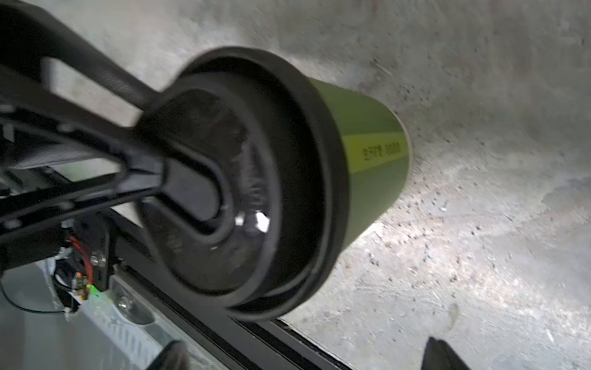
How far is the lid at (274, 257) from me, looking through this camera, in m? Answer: It's 0.108m away.
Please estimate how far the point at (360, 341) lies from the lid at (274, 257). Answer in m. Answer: Approximately 0.156m.
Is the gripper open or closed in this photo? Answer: The gripper's state is not entirely clear, as only part of its black structure is plainly visible beside the lid.
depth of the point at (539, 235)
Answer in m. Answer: It's roughly 0.175m from the lens.
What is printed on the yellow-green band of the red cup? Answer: The cup is green, not red.
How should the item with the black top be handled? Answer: It should be held upright with gentle, even pressure around its sides so that it is neither crushed nor spilled.
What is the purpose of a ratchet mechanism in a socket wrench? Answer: It allows a fastener to be turned in one direction while the handle swings back freely, without the socket being removed.
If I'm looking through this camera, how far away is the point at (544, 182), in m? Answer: 0.170m or so.
